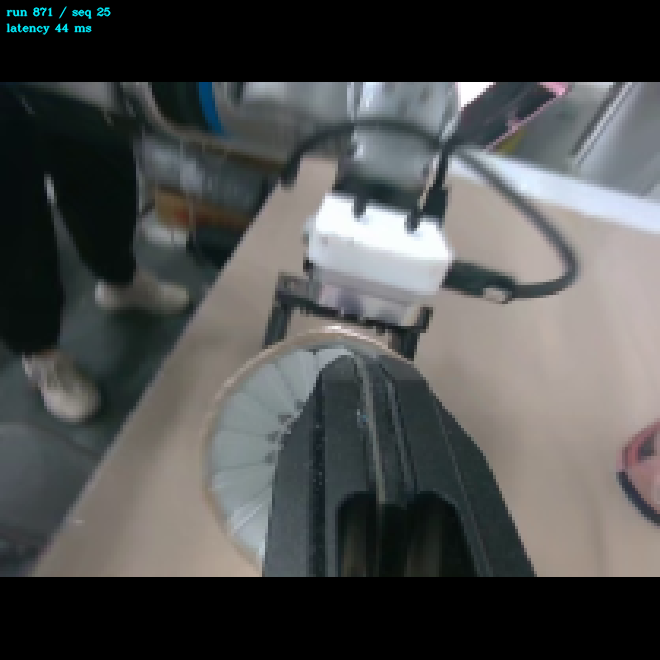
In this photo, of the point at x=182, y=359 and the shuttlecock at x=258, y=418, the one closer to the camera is the shuttlecock at x=258, y=418.
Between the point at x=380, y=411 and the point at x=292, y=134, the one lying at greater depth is the point at x=292, y=134.
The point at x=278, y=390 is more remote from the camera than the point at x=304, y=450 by 0.05 meters.
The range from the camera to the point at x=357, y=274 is 0.14 meters.
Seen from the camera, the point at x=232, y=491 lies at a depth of 0.11 meters.
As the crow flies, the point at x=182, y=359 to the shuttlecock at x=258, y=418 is 0.17 meters.
